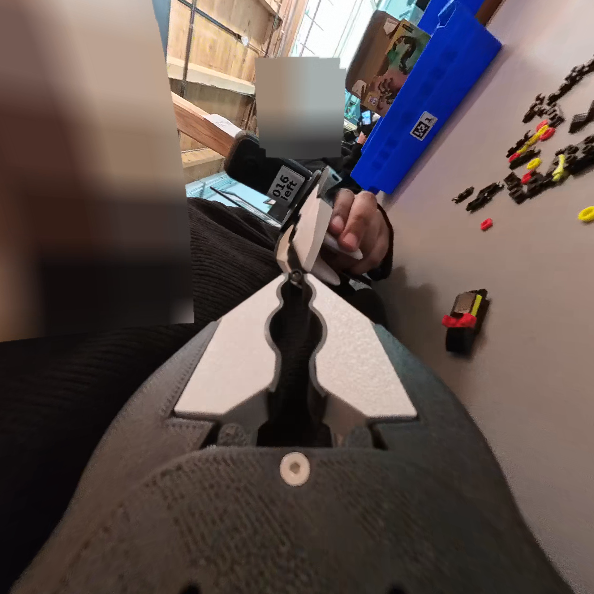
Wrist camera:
Which has the lower depth value, point (x=193, y=13) or point (x=518, y=490)?
Answer:
Point (x=518, y=490).
Which has the lower depth value, point (x=16, y=390) or point (x=522, y=430)?
Answer:
Point (x=522, y=430).
Which has the lower depth value, point (x=162, y=493) or point (x=578, y=402)?
Answer:
Point (x=162, y=493).
Give me the depth of point (x=398, y=317). Give it in cm.
Answer:
Approx. 26.7 cm.
For the log: distance between point (x=193, y=13) and point (x=162, y=493) in cm?
Answer:
Approx. 453.3 cm.
how far is point (x=16, y=390) from point (x=578, y=402) in real life
Give it in cm.
Answer:
Approx. 31.8 cm.
